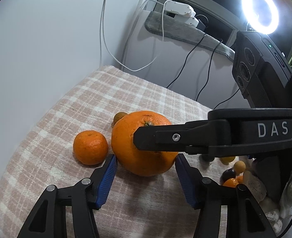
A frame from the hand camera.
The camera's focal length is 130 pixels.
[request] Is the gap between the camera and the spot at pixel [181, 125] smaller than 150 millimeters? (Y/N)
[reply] Y
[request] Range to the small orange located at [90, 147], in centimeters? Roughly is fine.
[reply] 12 centimeters
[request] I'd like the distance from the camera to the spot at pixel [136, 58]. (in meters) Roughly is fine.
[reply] 0.45 meters
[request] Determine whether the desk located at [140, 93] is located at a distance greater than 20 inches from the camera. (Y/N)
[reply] N
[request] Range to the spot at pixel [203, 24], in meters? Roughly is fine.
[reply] 0.36 meters
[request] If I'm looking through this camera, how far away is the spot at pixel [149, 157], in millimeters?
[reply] 105 millimeters
